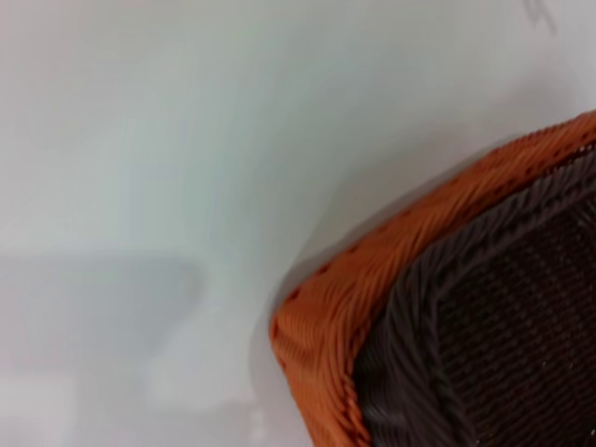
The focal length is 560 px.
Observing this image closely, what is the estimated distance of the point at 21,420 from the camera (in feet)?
0.816

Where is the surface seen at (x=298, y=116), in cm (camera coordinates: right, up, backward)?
(-0.3, 5.9, -30.7)

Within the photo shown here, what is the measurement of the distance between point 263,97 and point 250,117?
0.013m

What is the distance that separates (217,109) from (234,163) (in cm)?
2.8

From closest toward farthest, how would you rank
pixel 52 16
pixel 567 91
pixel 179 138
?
pixel 52 16 → pixel 179 138 → pixel 567 91

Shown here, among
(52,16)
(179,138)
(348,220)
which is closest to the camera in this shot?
(52,16)

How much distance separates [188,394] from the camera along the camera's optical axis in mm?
296

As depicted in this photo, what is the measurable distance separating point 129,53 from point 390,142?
0.166 m

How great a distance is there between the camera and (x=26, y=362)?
0.246m

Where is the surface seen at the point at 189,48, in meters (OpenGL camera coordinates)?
(-0.053, 0.082, -0.265)

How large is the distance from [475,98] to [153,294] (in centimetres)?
25.3

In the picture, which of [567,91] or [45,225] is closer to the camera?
[45,225]

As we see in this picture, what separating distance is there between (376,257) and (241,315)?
3.19 inches

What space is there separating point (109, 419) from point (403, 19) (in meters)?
0.273

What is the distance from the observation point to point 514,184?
29.4 cm

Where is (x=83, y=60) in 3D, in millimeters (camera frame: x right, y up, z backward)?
(-93, 69, -239)

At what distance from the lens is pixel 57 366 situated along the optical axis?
0.834 ft

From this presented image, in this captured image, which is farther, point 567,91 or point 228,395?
point 567,91

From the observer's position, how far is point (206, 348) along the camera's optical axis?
0.298 m

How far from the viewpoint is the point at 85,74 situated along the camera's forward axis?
0.240m

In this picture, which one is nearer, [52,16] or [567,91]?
[52,16]

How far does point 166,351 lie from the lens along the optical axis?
0.934 feet

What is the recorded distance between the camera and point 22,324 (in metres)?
0.242
